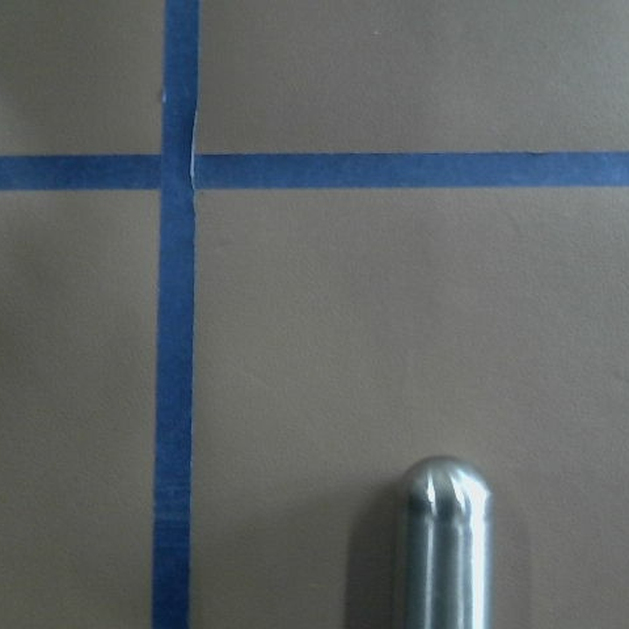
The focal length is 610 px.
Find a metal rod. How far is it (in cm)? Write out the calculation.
Location: (442, 577)
Endpoints: (399, 543), (489, 543)
Size in pixels = 489 - 399 = 90 px
Actual size ≈ 2.2 cm
Depth = focal length * actual size / size in pixels = 610 * 2.2 / 90 = 14.9 cm
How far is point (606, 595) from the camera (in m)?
0.16
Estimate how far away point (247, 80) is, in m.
0.17
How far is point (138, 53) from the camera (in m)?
0.17
